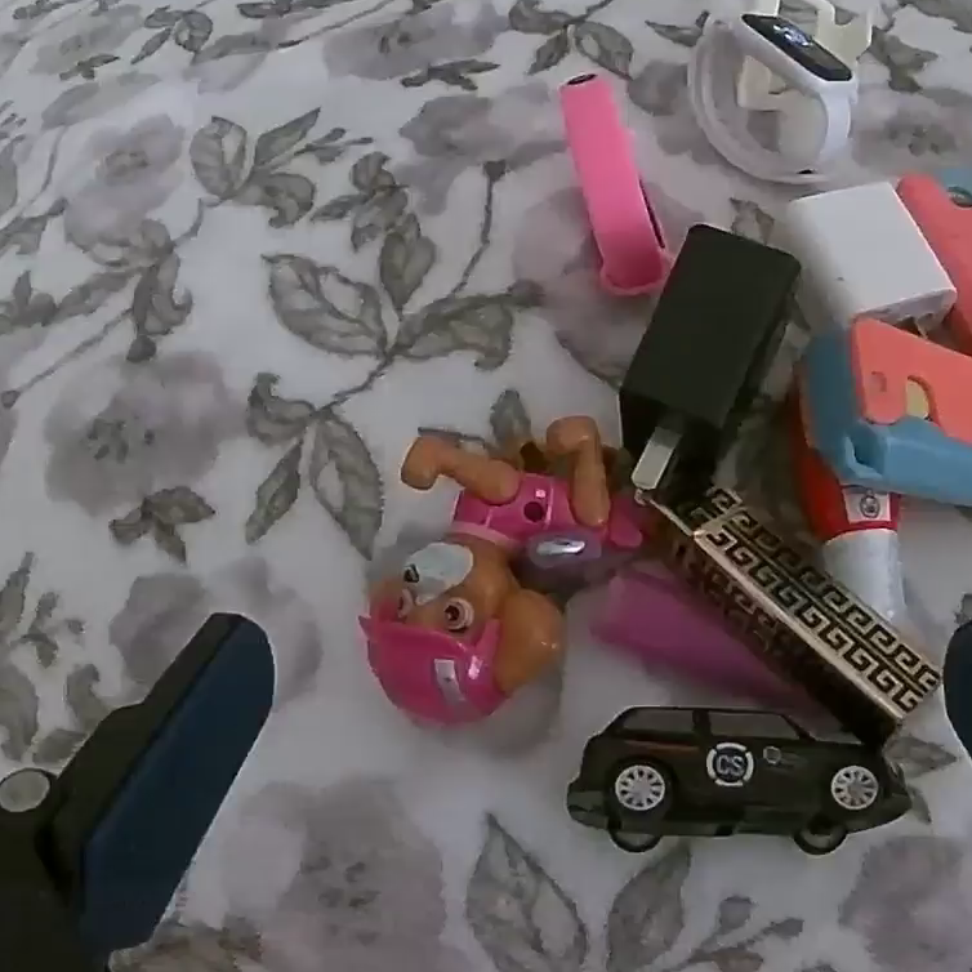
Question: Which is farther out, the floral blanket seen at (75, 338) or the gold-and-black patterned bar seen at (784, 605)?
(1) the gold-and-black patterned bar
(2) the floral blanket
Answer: (2)

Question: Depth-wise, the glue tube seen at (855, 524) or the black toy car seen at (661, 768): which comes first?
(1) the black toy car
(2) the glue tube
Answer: (1)

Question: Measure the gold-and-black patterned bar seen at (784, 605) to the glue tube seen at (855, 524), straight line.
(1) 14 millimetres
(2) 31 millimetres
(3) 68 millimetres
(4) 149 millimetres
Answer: (2)

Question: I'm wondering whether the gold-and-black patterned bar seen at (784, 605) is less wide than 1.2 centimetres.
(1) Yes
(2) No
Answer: (2)

